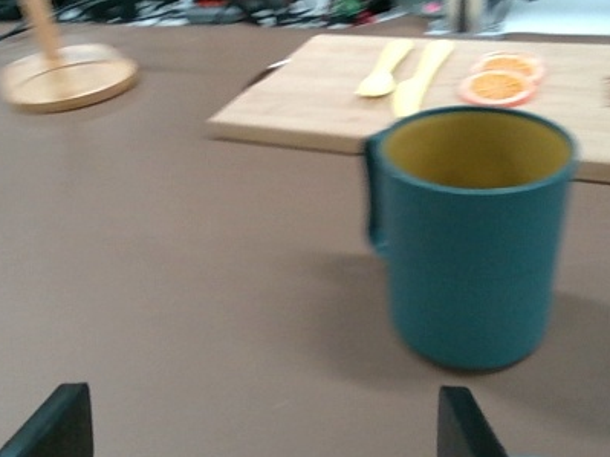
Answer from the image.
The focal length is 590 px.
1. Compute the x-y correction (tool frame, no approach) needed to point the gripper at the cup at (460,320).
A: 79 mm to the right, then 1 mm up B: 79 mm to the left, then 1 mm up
A: 79 mm to the right, then 1 mm up
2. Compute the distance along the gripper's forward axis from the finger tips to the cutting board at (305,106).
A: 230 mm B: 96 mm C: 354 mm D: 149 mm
C: 354 mm
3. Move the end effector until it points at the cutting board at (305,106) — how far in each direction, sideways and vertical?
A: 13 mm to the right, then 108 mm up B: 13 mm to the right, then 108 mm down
A: 13 mm to the right, then 108 mm up
